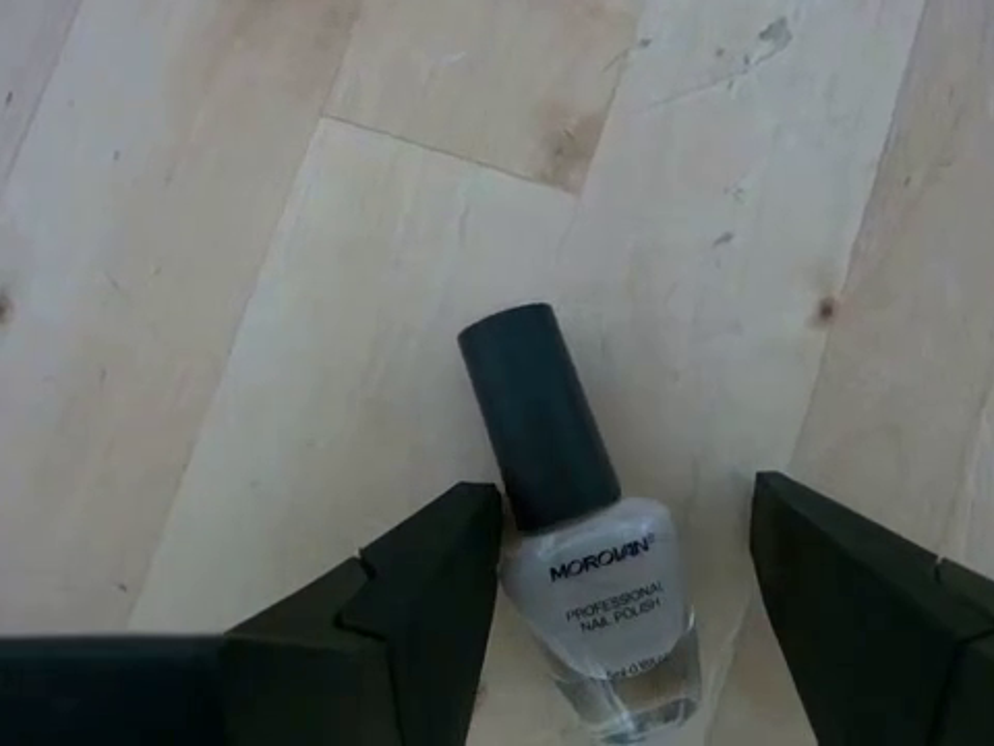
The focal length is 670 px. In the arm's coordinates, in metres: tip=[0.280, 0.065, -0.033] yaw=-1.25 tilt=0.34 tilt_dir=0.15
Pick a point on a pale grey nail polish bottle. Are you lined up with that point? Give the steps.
Pale grey nail polish bottle: at (597, 591)
Going straight down, the gripper lands at: (622, 496)
Offset right in the image ≈ -0.007 m
Offset up in the image ≈ -0.007 m
Image right, in the arm's axes = (cos(yaw), sin(yaw)) = (cos(-1.25), sin(-1.25)) = (0.315, -0.949)
Image up, in the arm's axes = (-sin(yaw), cos(yaw)) = (0.949, 0.315)
Move = offset right × image right + offset up × image up = -0.007 × (0.315, -0.949) + (-0.007) × (0.949, 0.315) = (-0.009, 0.004) m
Goal = tip + move = (0.280, 0.065) + (-0.009, 0.004) = (0.271, 0.069) m
Distance to move = √((-0.009)² + 0.004²) = 0.010 m
Lined up (within 0.02 m)? 0.010 < 0.02, so yes
